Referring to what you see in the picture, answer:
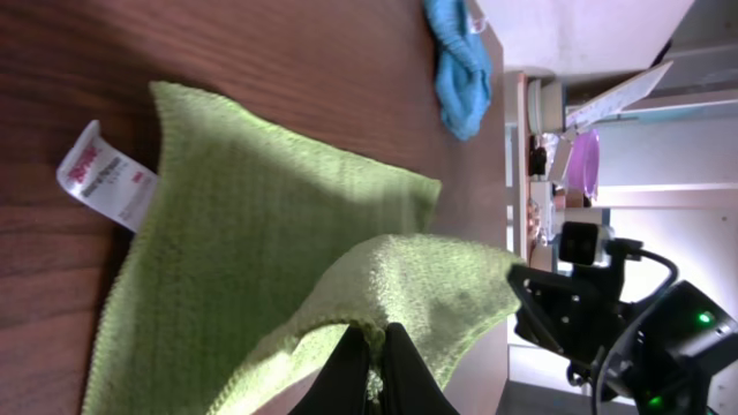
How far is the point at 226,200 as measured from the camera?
0.574 feet

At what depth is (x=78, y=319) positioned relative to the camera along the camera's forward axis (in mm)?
126

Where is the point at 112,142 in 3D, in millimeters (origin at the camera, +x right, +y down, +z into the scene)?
(-94, -24, 135)

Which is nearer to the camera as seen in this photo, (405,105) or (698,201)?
(405,105)

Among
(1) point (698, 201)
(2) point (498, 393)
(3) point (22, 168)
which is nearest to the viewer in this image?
(3) point (22, 168)

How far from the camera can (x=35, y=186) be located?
0.378 ft

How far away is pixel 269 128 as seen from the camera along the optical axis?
0.201 m

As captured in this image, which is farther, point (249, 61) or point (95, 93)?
point (249, 61)

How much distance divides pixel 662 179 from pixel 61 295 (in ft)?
11.235

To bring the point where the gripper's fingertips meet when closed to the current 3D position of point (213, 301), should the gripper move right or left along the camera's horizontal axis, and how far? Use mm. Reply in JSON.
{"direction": "left", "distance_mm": 70}

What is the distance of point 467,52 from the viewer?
419mm

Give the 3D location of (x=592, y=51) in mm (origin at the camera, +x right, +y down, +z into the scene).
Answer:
(598, -425, 1006)

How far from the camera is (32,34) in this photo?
4.53 inches

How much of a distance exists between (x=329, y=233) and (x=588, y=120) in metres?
1.625

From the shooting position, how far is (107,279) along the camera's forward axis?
0.133 m

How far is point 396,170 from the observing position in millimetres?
338

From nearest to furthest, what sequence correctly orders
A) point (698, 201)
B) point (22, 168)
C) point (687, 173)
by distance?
point (22, 168) → point (687, 173) → point (698, 201)

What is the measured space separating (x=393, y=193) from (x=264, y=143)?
153 mm

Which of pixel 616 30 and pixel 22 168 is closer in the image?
pixel 22 168

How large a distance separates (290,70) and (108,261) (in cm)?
14.0

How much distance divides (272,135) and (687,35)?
3.185 m

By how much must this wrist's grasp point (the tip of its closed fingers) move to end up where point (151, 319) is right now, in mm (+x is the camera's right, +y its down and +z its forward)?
(-85, 10, 50)

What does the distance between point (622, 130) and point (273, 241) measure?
3296 mm

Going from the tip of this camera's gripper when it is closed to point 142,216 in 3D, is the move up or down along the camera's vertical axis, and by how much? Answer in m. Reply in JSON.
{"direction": "up", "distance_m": 0.031}

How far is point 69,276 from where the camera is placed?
0.405 ft

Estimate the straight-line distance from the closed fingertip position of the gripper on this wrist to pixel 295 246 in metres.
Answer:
0.127

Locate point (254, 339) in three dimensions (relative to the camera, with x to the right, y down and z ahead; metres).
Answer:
(-0.058, 0.065, 0.185)
